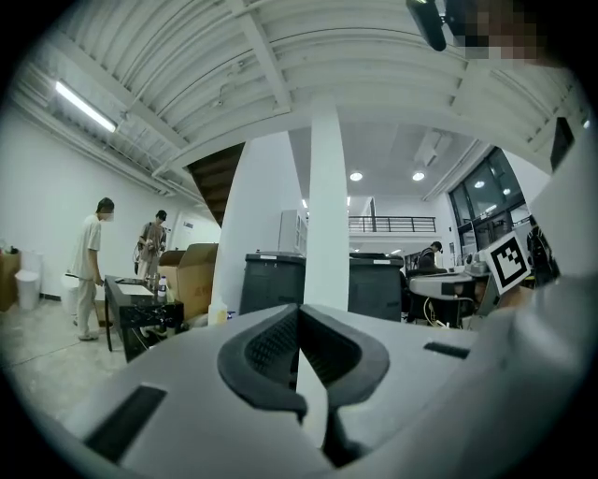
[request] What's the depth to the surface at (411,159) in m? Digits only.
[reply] 4.09
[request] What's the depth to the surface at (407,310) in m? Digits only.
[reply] 1.44
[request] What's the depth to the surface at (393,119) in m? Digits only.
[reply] 1.03
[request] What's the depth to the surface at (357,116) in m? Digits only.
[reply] 1.10
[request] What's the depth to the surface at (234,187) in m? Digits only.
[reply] 1.33
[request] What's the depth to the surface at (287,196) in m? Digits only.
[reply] 2.78
